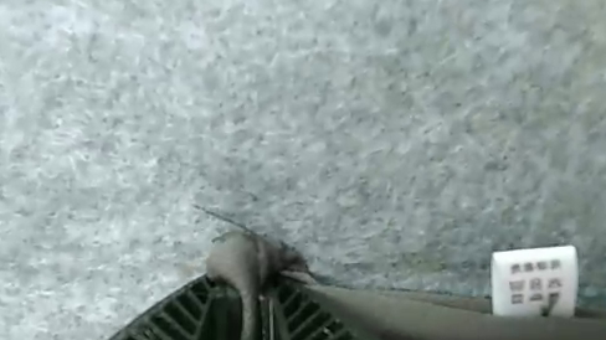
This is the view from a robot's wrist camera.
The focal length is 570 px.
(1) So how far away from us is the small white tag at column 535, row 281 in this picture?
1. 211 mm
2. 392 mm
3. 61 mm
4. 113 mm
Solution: 4.
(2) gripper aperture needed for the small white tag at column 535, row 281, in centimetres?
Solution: 1.6 cm
